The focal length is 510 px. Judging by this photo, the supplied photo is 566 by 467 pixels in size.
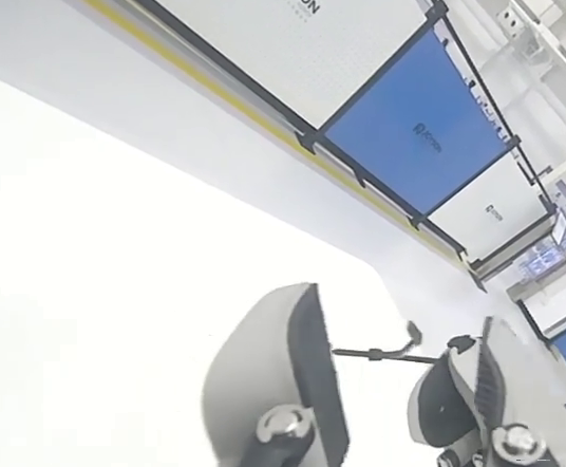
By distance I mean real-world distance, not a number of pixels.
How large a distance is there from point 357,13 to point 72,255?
2186 mm

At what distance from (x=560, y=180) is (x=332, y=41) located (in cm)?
359.1

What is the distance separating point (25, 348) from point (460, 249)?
12.606 ft

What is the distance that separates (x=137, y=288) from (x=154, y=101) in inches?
63.11

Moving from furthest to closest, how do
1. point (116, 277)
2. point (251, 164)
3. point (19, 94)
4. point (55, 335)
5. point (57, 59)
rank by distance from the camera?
point (251, 164) → point (57, 59) → point (19, 94) → point (116, 277) → point (55, 335)

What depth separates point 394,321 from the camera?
2.376 feet

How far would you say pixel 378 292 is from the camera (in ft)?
2.44

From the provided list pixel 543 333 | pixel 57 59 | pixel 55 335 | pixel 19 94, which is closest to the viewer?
pixel 55 335

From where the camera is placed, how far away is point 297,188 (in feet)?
7.53

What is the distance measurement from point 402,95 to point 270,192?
105.5 cm

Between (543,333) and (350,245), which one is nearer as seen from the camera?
(350,245)

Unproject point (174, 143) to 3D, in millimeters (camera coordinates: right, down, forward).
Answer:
(-339, -285, 1825)

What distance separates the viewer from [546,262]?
3921mm

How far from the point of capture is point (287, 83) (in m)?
2.48

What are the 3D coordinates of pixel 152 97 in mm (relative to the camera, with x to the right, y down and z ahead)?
(-418, -445, 1919)

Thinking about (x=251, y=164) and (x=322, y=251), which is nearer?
(x=322, y=251)

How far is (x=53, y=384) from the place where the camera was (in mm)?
310

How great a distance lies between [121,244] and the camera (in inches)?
17.02

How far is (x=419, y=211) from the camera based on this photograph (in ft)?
11.00

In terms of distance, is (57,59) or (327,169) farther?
(327,169)

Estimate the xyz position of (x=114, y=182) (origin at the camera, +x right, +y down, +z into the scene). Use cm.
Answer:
(-14.0, -3.9, 48.1)

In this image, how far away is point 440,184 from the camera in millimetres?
3184

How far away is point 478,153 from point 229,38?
1.66m
